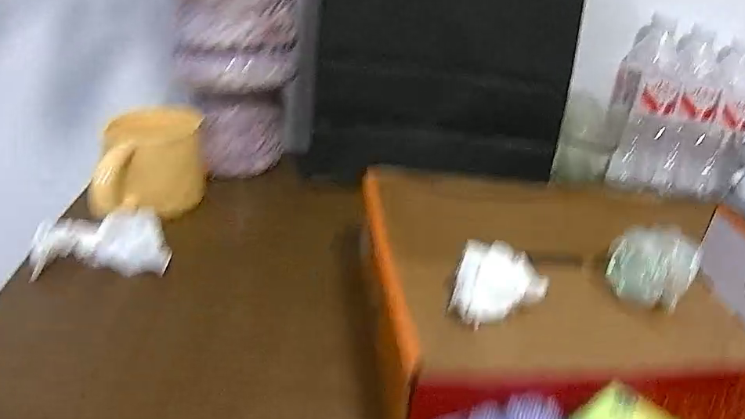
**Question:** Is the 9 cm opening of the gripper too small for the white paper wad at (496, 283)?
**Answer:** No.

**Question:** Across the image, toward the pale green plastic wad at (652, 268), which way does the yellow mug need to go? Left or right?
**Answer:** right

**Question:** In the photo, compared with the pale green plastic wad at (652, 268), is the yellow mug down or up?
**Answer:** up

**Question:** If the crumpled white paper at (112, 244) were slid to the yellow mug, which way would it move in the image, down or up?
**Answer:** up

